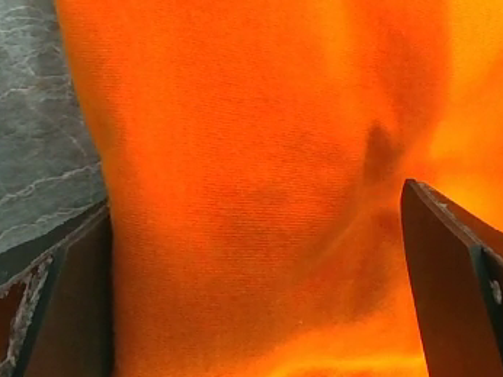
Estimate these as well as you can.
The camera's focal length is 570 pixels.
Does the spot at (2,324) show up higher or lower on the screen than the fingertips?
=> lower
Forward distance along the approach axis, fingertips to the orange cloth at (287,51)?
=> about 17 millimetres
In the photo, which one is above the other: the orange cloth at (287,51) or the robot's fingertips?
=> the orange cloth at (287,51)
